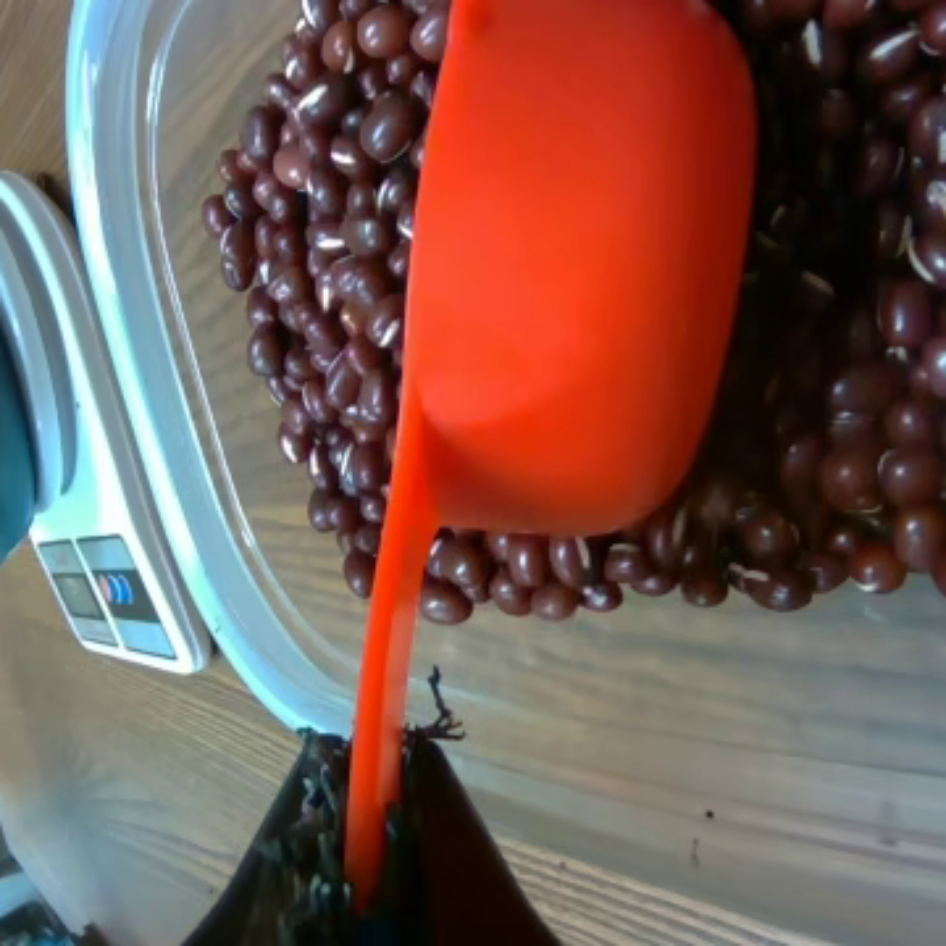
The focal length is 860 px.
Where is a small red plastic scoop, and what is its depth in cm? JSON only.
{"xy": [587, 185], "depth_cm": 8.3}
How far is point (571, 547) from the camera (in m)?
0.114
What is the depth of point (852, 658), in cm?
13.4
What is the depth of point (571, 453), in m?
0.087
